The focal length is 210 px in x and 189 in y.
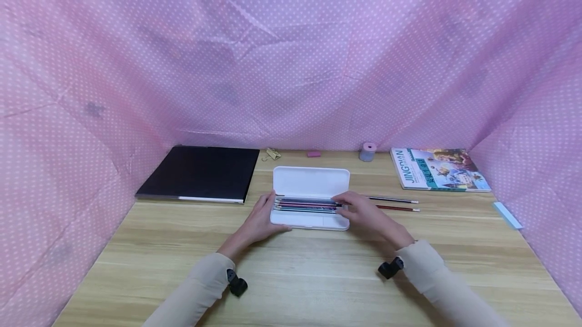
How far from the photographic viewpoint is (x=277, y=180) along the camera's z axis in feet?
1.874

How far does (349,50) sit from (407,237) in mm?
448

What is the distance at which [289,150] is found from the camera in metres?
0.732

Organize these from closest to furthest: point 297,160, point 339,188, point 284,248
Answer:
point 284,248, point 339,188, point 297,160

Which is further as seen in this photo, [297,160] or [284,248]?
[297,160]

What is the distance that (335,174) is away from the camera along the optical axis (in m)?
0.555

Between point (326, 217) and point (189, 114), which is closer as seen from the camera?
point (326, 217)

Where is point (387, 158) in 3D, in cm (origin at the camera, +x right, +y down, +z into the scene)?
(30.8, -1.9, 69.4)

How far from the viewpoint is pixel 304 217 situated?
54.4 centimetres

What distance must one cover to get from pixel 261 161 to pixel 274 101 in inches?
8.75

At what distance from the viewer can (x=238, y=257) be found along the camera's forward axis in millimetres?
485

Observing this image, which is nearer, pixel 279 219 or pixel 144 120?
pixel 279 219

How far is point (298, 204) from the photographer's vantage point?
57.6 cm

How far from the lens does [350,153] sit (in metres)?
0.716

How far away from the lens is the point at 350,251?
1.603 feet

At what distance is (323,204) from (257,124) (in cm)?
32.3

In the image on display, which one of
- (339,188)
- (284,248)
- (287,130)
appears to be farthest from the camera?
(287,130)

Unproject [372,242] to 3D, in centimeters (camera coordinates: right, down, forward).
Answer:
(18.8, 20.8, 50.1)

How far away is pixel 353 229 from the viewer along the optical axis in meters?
0.520

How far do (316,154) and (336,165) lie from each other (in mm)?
75

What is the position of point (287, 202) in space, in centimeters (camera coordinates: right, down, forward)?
(-1.8, 11.8, 58.0)

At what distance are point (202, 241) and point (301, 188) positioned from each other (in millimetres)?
285

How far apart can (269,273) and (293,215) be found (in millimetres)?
157
